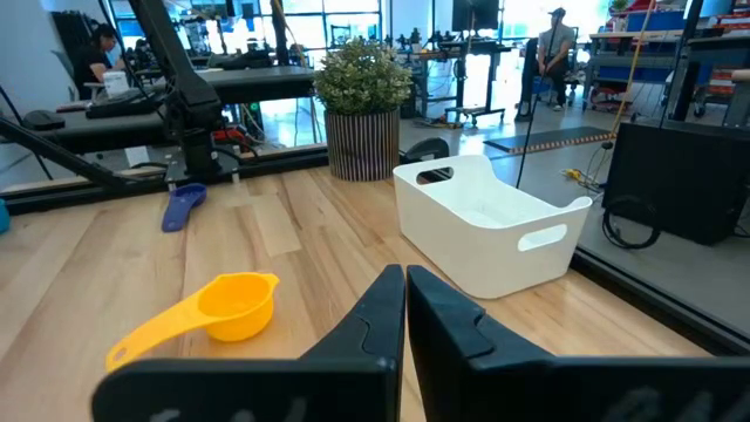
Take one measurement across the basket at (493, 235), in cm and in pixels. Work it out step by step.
Actual span ≈ 19.7 cm
Opposite edges: (396, 193), (568, 261)
Apparent span = √((568 − 396)² + (261 − 193)²) = 185 px
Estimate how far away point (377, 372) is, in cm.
3.5
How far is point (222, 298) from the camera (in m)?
0.34
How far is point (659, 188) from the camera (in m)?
2.12
